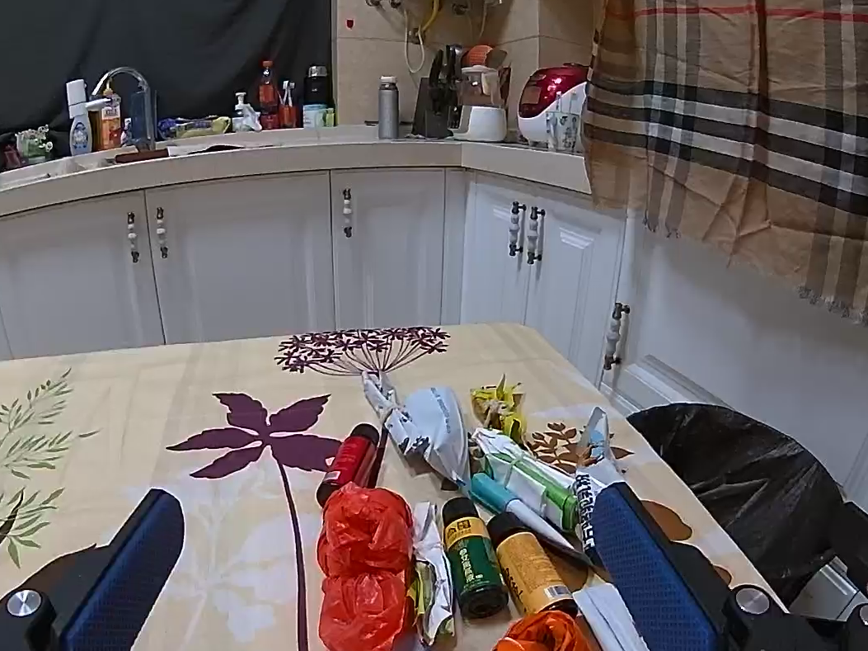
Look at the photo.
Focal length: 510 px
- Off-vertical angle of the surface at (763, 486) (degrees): 41°
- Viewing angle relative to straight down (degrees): 68°
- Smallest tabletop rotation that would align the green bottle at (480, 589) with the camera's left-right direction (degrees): 79°
